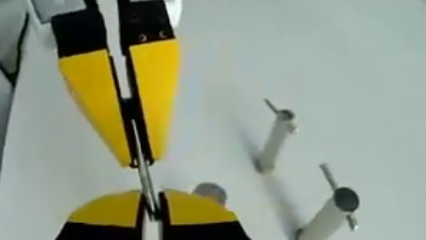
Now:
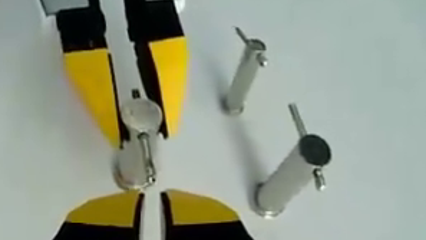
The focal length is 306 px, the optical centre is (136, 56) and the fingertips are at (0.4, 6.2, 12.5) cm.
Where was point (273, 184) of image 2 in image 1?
[310, 229]
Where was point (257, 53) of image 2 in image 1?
[287, 123]
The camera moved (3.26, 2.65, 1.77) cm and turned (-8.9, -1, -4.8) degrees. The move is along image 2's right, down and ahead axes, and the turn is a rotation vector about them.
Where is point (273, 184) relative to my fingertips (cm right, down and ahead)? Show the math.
In image 1: (310, 229)
Lens distortion: too large to triangulate
Depth ≈ 14.9 cm
Right of the camera ≈ 7.7 cm
Down from the camera ≈ 7.2 cm
From the fingertips = (right, down, depth) - fingertips = (7.7, 7.2, 14.9) - (0.4, 6.2, 12.5) = (7.3, 1.0, 2.4) cm
Would the fingertips close on that exact spot? no
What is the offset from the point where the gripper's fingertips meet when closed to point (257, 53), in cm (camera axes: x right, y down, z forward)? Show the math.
In image 1: (287, 123)
Lens distortion: too large to triangulate
Depth ≈ 18.3 cm
Right of the camera ≈ 7.7 cm
Down from the camera ≈ -0.2 cm
From the fingertips = (right, down, depth) - fingertips = (7.7, -0.2, 18.3) - (0.4, 6.2, 12.5) = (7.3, -6.4, 5.8) cm
Would the fingertips close on that exact spot? no
